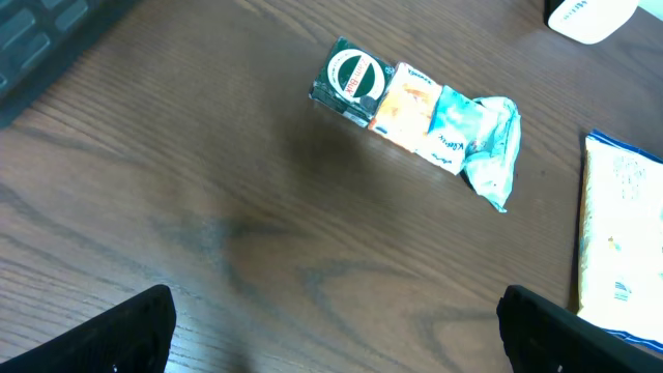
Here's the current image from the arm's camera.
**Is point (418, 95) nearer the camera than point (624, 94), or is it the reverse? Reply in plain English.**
That's point (418, 95).

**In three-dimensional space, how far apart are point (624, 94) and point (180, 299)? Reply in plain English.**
I get 58.8cm.

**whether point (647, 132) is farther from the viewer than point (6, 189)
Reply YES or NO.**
YES

